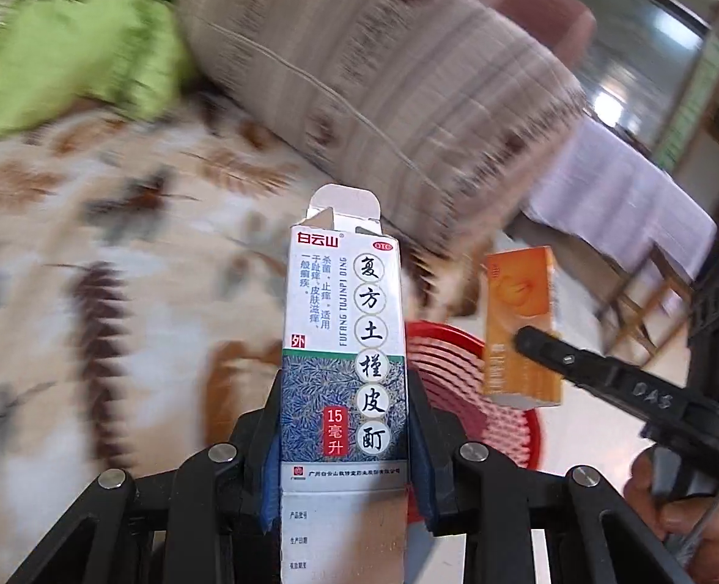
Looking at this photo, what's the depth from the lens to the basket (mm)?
~421 millimetres
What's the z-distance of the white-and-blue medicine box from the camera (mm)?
~97 millimetres
